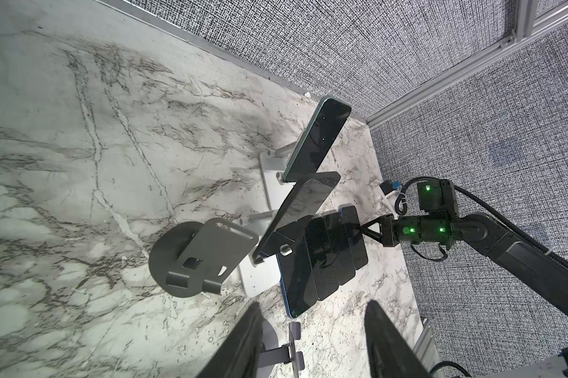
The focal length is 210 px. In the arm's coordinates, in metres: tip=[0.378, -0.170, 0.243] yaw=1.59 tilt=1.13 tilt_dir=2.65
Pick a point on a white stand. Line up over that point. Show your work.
White stand: pixel (260, 276)
Where the gripper would land: (160, 308)
Error right in the picture ~ 0.121 m
Error up in the picture ~ 0.039 m
Picture right, in the arm's axes = (cos(yaw), sin(yaw)) = (cos(1.59), sin(1.59)) = (-0.019, 1.000)
Picture up, in the arm's axes = (-sin(yaw), cos(yaw)) = (-1.000, -0.019)
Move = error right * picture right + error up * picture up = 0.121 * (-0.019, 1.000) + 0.039 * (-1.000, -0.019) = (-0.041, 0.120) m
Goal = tip + move = (0.378, -0.170) + (-0.041, 0.120) = (0.337, -0.050) m
Length of the move = sqrt((-0.041)**2 + 0.120**2) = 0.127 m
Lined up already (within 0.02 m)? 0.127 >= 0.02, so no
